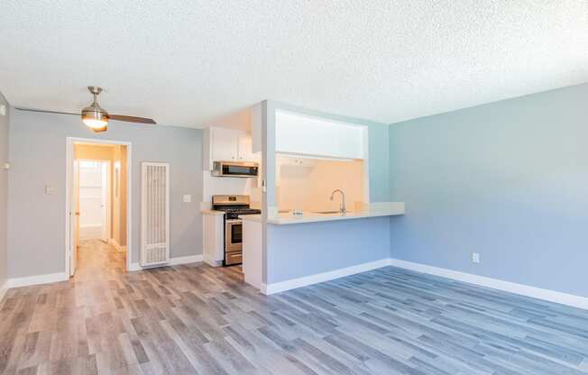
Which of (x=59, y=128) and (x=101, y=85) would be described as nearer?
(x=101, y=85)

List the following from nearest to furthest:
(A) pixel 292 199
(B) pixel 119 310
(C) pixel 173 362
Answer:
(C) pixel 173 362 < (B) pixel 119 310 < (A) pixel 292 199

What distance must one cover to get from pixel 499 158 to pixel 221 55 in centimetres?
347

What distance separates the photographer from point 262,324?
9.47 ft

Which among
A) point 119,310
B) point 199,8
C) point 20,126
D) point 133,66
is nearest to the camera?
point 199,8

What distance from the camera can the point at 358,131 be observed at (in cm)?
487

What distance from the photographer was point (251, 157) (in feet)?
18.7

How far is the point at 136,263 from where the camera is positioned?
194 inches

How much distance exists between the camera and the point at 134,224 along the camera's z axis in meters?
4.93

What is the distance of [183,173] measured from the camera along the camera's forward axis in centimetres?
533

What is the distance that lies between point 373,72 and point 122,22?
2.04 m

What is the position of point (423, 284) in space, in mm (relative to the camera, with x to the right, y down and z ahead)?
(1694, 1269, 4062)

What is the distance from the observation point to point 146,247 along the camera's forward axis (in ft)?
16.1

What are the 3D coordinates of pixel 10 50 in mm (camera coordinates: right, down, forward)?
(-2170, -1045, 2375)

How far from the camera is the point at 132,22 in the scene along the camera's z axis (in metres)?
2.00

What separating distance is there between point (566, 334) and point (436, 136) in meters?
2.72

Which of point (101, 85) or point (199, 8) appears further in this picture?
point (101, 85)

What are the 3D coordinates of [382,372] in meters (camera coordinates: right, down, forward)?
(0.60, 1.26, 2.11)

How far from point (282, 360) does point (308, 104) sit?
2832 mm

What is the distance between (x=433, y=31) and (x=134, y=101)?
10.9 feet

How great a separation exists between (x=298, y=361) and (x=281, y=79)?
8.06 feet

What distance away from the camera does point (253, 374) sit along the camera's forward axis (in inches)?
82.7
